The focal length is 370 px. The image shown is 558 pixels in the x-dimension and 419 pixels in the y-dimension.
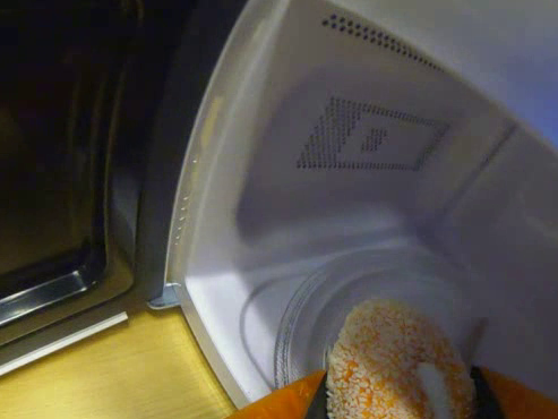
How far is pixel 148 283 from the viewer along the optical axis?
0.684 ft

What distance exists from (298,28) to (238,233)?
0.413ft

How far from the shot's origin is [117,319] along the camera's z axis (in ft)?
0.665

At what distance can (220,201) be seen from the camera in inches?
7.03

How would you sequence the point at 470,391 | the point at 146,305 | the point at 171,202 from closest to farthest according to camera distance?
the point at 470,391 → the point at 171,202 → the point at 146,305

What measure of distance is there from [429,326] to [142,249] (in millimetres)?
147

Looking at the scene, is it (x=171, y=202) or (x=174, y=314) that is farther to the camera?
(x=174, y=314)

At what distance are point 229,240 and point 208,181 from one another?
5.1cm

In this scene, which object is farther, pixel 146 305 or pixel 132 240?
pixel 146 305

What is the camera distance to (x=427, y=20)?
0.200 ft

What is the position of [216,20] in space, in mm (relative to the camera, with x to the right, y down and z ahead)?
(-28, -76, 115)

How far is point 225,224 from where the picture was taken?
194 millimetres

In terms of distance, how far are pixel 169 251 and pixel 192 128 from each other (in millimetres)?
86

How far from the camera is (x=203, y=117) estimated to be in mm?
147

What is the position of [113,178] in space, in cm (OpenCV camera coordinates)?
(-7.2, -1.5, 14.4)

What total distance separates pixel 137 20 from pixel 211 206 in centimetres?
10.5

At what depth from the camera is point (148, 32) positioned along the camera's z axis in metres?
0.104

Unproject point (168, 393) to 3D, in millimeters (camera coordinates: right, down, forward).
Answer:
(-72, 113, 177)

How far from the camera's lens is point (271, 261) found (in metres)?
0.233

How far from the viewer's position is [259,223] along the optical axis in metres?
0.208

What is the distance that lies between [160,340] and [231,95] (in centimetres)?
16.5

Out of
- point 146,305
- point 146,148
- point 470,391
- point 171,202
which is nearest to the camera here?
point 470,391

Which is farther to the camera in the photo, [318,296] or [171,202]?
[318,296]
